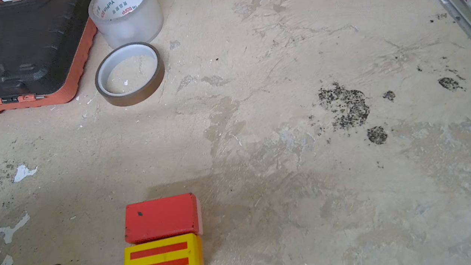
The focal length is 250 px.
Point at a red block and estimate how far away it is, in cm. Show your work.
Pixel: (167, 217)
Endpoints: (159, 199), (165, 237)
Size in pixels = sqrt((165 - 159)**2 + (237 - 199)**2) = 38 px
Actual size ~ 3.0 cm
Distance from the camera = focal length * actual size / size in pixels = 250 * 3.0 / 38 = 19.7 cm
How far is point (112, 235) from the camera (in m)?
0.257
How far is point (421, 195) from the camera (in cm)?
22.1
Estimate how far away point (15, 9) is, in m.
0.366
